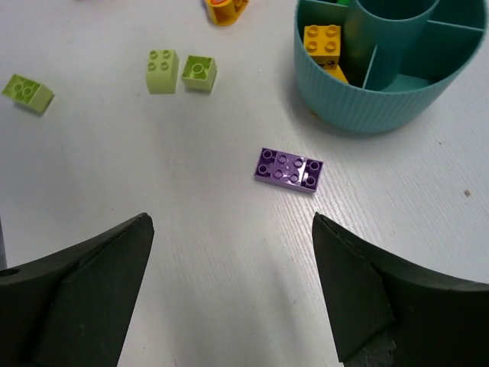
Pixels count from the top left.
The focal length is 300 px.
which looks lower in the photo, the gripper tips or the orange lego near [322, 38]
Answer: The gripper tips.
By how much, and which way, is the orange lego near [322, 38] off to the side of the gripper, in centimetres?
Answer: Right: 7.3 cm.
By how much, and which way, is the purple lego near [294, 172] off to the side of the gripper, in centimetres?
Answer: Right: 5.4 cm.
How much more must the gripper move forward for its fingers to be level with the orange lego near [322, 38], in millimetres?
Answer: 188 mm.
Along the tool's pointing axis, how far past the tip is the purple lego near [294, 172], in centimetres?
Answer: 11.7 cm.
